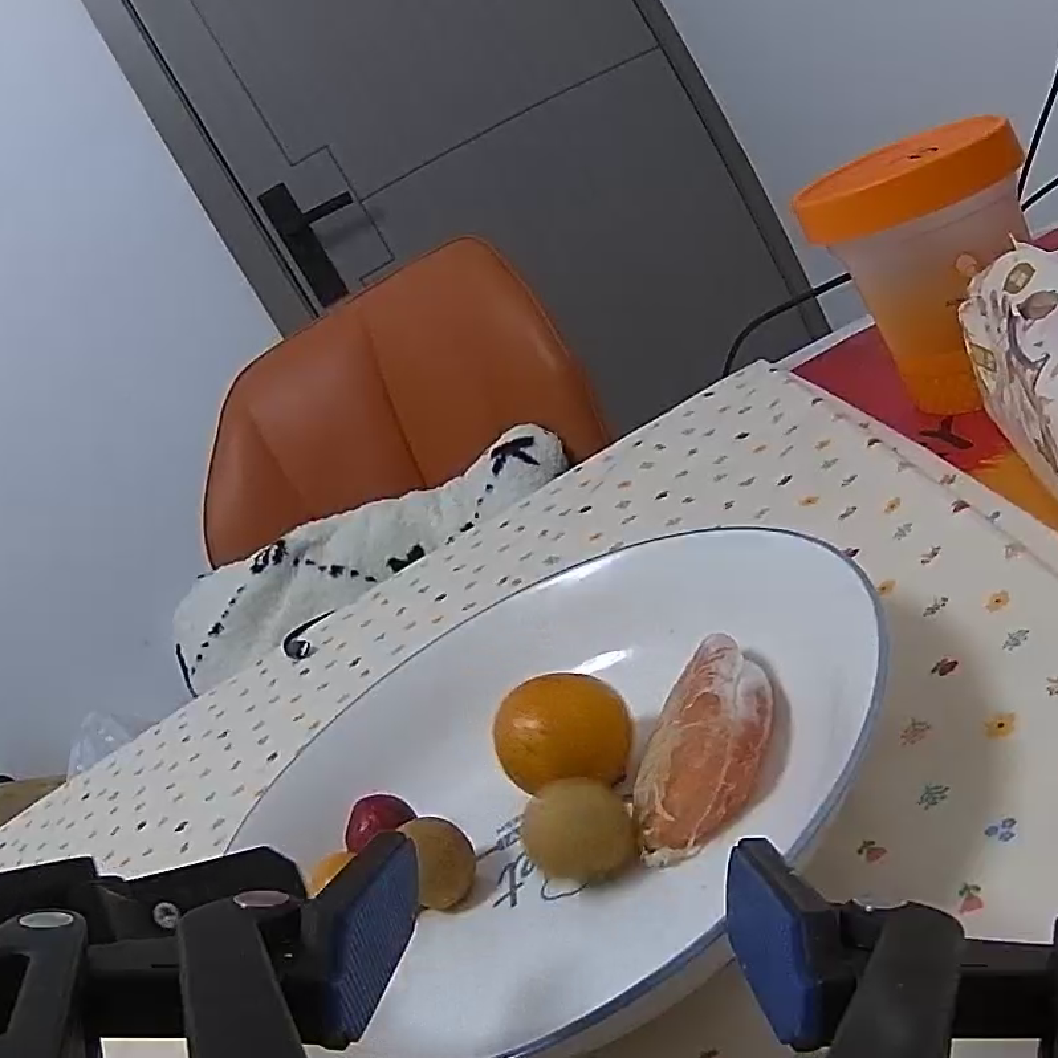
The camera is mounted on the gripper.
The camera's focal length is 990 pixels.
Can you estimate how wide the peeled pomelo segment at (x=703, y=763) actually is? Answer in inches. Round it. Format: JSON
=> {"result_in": 1}
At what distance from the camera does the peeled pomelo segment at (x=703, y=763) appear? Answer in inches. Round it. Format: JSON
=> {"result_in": 9}
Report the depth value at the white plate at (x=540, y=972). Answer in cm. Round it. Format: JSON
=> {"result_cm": 23}
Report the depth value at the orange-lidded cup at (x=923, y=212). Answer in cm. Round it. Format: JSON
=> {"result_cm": 33}
